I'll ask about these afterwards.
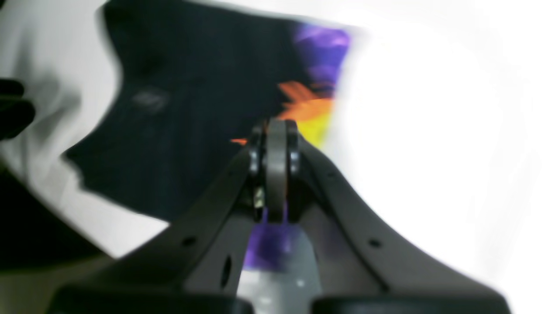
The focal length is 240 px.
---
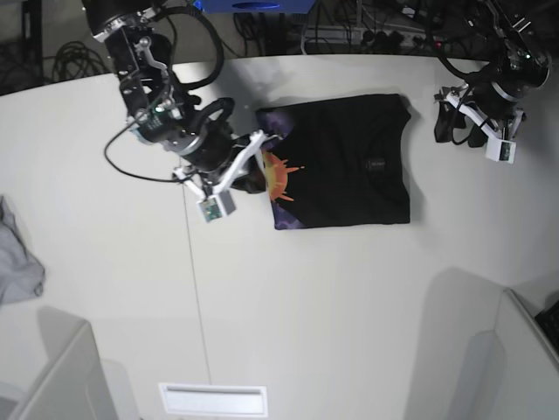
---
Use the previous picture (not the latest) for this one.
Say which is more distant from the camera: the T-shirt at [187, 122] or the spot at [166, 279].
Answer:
I'd go with the T-shirt at [187, 122].
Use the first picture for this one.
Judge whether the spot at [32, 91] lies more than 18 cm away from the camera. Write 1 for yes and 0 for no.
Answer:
1
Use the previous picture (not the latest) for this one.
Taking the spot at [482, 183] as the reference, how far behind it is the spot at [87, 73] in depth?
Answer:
It's 13.9 cm farther away.
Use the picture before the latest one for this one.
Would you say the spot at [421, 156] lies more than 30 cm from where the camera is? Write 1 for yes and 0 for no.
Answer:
0
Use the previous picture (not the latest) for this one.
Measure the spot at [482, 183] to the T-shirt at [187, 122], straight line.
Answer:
Straight line: 26.4 cm.
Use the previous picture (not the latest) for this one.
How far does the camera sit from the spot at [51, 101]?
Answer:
Estimated at 33.1 cm.
